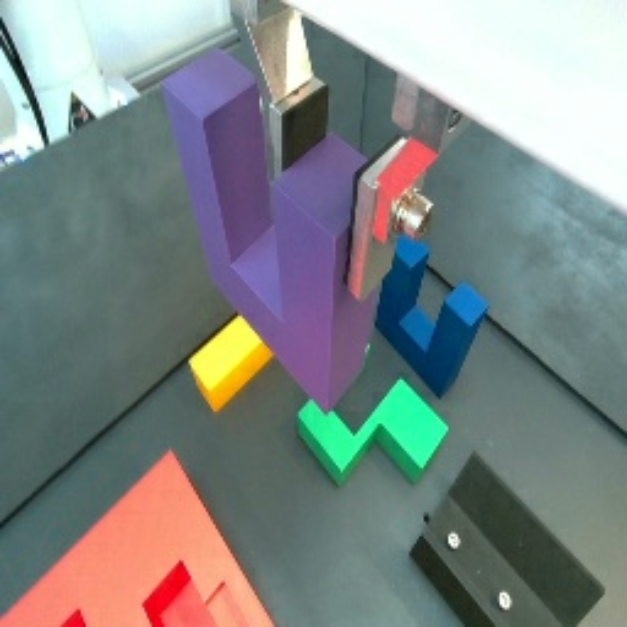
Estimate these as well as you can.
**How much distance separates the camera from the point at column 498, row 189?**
425 mm.

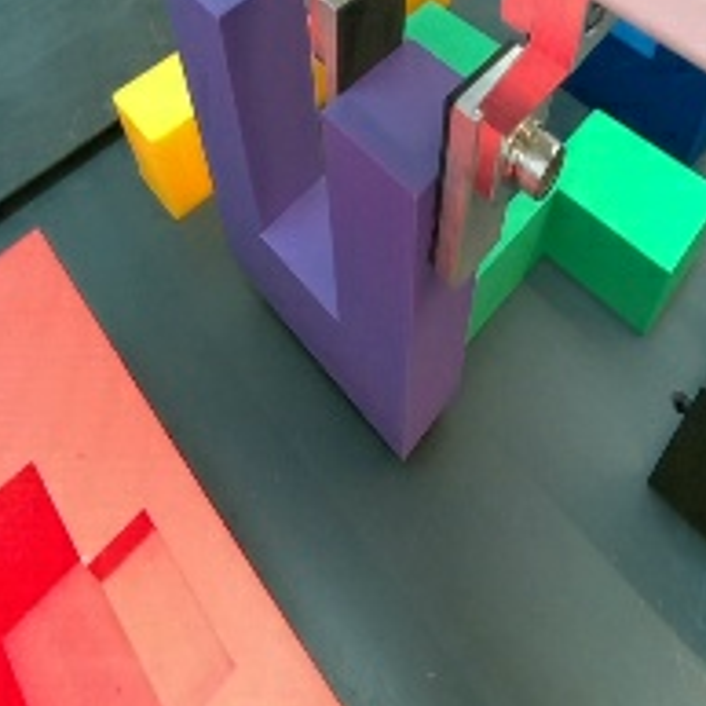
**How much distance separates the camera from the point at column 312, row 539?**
201 mm.

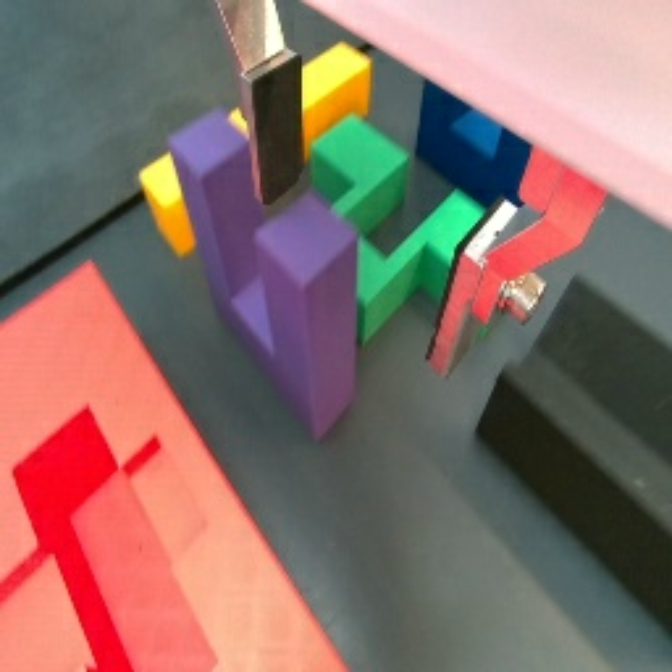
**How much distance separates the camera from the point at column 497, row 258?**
97 mm.

